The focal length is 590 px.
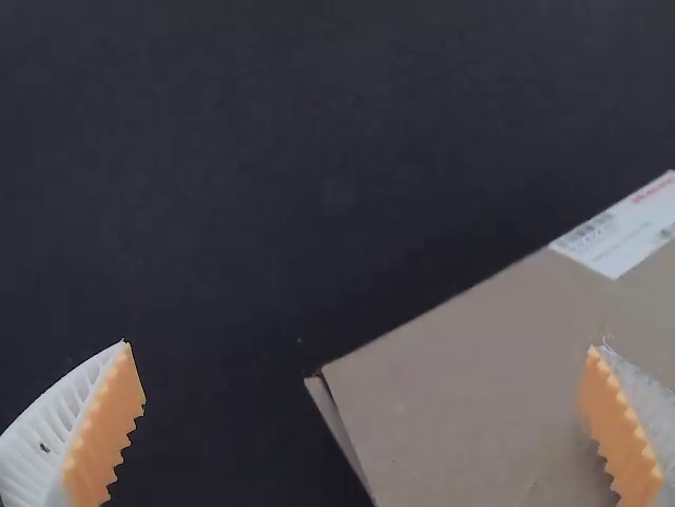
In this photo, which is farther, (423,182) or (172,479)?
(423,182)

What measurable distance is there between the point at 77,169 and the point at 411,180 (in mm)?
211

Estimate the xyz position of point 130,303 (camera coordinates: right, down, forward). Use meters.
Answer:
(-0.130, 0.022, 0.302)

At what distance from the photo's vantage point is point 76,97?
345 mm

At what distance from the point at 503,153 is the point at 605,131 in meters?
0.07

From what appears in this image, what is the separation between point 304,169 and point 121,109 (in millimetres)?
136

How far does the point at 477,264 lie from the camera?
0.975 feet

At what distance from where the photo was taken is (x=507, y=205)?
305 millimetres

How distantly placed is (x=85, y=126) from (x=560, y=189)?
0.30 meters

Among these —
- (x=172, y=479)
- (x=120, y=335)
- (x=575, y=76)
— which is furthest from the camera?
(x=575, y=76)

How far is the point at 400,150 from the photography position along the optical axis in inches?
12.50

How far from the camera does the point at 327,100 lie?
32.9 centimetres

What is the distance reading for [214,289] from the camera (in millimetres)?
301

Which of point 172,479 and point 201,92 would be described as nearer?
point 172,479

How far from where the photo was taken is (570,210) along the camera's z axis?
30.3 cm

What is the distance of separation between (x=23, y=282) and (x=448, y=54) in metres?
0.30

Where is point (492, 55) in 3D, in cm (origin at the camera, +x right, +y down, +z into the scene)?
(8.0, -12.9, 33.3)

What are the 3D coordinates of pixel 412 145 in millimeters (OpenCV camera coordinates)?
(27, -66, 318)

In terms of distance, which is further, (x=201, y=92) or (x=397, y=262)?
(x=201, y=92)

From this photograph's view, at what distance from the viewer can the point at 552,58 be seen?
1.086 ft

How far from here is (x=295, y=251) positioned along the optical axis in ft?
1.00

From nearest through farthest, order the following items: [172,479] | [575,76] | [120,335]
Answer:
[172,479]
[120,335]
[575,76]

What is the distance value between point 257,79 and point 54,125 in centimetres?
15.2
